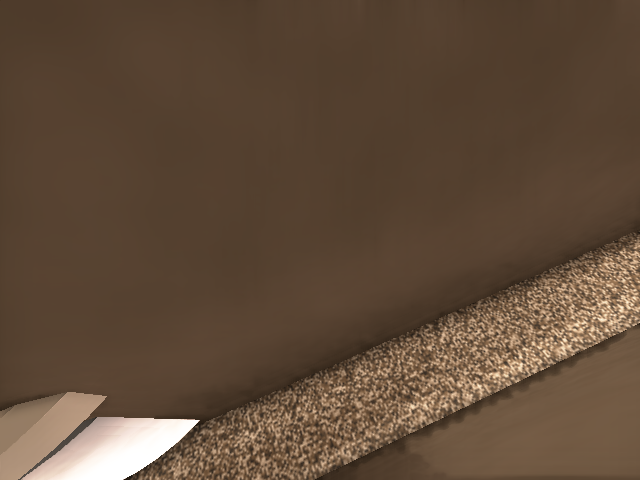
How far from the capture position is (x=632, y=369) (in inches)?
10.79

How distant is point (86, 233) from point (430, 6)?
231 millimetres

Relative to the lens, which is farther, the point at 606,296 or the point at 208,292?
the point at 606,296

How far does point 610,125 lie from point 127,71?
43.6cm

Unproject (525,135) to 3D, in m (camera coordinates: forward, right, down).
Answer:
(0.264, 0.189, -0.096)

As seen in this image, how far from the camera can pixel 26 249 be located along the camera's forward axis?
0.169m

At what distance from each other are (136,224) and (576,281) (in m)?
1.024

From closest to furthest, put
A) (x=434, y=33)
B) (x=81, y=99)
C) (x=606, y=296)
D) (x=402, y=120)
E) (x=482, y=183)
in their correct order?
(x=81, y=99), (x=434, y=33), (x=402, y=120), (x=482, y=183), (x=606, y=296)

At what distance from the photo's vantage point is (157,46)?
0.119 metres

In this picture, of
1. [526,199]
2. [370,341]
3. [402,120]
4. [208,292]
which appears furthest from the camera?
[370,341]

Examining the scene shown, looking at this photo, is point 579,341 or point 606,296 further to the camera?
point 606,296

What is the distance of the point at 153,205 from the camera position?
17.7 cm

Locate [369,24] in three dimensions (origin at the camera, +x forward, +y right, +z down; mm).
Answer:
(142, 24, -107)

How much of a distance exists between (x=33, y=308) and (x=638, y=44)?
0.499 meters

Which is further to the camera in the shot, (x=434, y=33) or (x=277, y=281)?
(x=277, y=281)

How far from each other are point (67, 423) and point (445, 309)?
2.388ft

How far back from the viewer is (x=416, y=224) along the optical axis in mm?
320

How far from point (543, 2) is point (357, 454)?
0.784m

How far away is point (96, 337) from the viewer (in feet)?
0.867

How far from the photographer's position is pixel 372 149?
20.8 centimetres

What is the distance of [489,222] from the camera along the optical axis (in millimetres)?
392

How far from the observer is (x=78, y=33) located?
0.353ft

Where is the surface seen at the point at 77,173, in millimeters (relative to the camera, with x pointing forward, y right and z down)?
(146, -124, -34)
